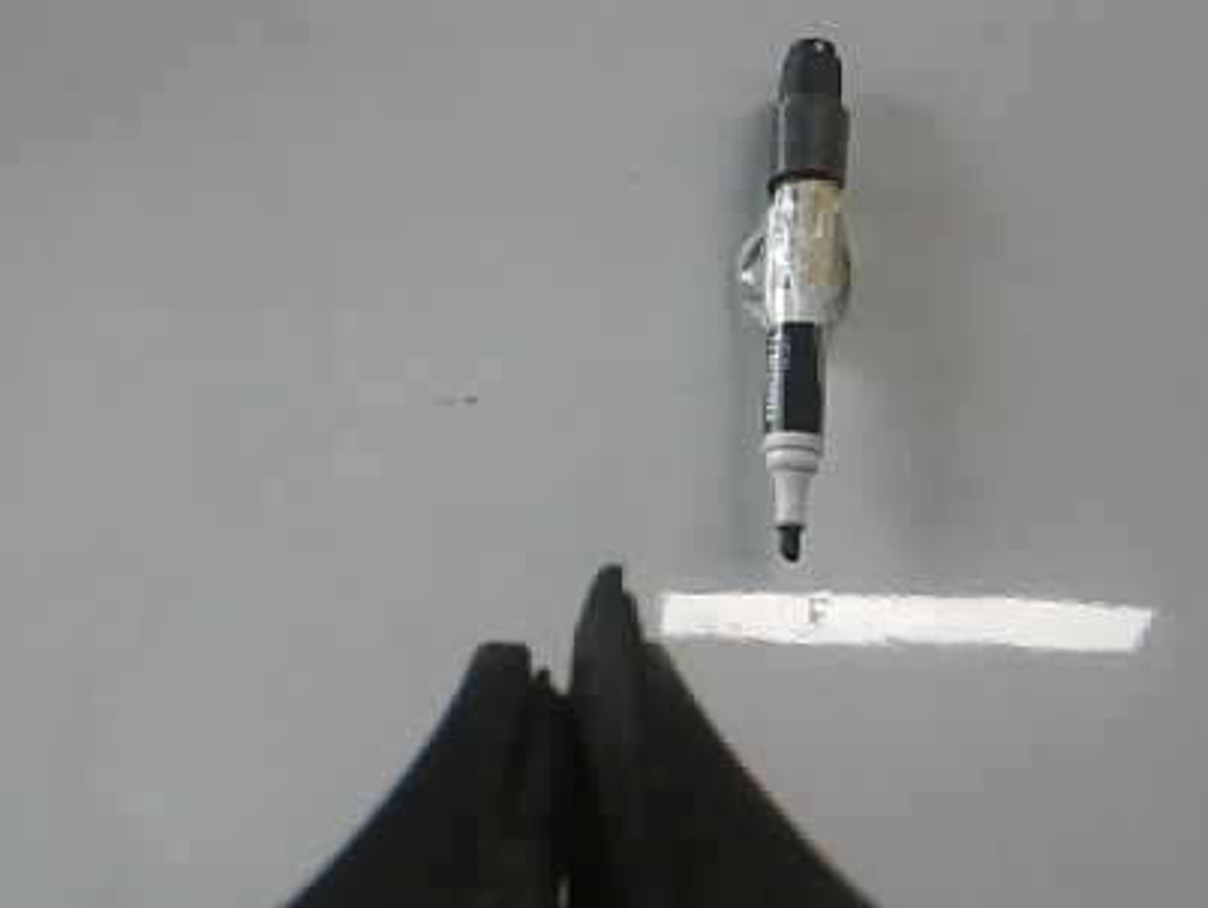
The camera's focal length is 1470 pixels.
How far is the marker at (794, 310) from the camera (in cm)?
39.0
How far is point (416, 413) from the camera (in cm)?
38.2
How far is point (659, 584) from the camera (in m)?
0.374
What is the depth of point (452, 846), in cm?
8.8
